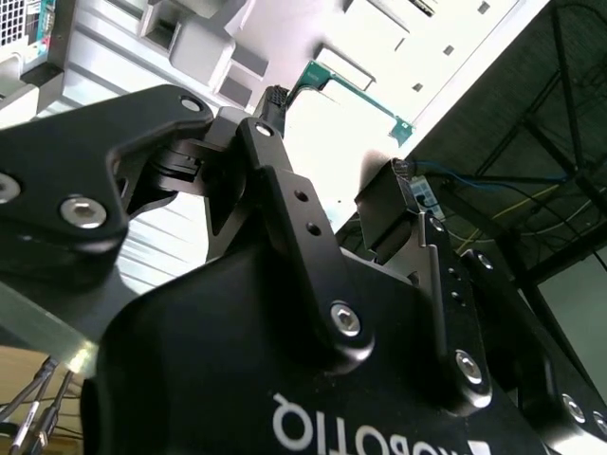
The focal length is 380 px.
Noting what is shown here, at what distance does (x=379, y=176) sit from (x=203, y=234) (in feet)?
1.25

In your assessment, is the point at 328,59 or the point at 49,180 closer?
the point at 49,180

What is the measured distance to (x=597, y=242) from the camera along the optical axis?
1152 millimetres

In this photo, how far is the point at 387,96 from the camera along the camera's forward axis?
0.37 meters

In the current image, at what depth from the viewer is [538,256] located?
5.271ft

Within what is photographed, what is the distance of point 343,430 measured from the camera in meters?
0.06

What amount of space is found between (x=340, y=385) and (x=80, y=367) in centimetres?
4.5

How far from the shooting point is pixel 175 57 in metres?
0.21

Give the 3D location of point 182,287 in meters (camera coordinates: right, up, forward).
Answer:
(-0.021, -0.011, 0.067)

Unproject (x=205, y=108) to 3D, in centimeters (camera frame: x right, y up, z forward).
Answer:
(-2.8, 3.5, 11.0)

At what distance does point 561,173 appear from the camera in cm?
132.6

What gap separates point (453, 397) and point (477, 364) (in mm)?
11

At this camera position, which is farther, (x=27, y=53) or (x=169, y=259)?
(x=169, y=259)

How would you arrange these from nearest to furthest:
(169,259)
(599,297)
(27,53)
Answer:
1. (27,53)
2. (169,259)
3. (599,297)

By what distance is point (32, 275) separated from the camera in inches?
2.38

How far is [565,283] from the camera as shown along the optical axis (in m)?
1.22

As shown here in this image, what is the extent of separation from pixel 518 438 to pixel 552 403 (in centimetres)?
1.5

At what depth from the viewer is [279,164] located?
10.3 cm

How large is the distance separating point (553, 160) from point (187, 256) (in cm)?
130.9

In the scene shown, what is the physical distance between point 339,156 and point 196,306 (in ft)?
0.34

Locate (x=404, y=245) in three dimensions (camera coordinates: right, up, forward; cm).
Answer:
(3.5, -0.7, 12.7)

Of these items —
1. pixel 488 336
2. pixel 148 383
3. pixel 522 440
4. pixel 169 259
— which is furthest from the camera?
pixel 169 259

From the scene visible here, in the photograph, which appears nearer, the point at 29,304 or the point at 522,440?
the point at 29,304
